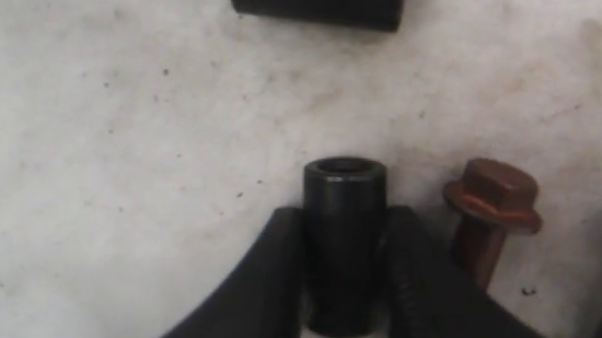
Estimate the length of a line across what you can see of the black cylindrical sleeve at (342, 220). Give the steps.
Actual size ≈ 3.6 cm
Edges: (337, 337), (346, 157)
Size in the image = √((346 - 337)² + (337 - 157)²) = 180 px
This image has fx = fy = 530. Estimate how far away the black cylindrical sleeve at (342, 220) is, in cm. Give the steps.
Depth = focal length × actual size / size in the image = 530 × 3.6 / 180 = 10.6 cm
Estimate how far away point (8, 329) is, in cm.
13.0
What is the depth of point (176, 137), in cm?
12.2
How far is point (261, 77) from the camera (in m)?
0.120
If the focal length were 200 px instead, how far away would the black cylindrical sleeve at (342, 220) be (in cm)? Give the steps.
Depth = focal length × actual size / size in the image = 200 × 3.6 / 180 = 4.0 cm
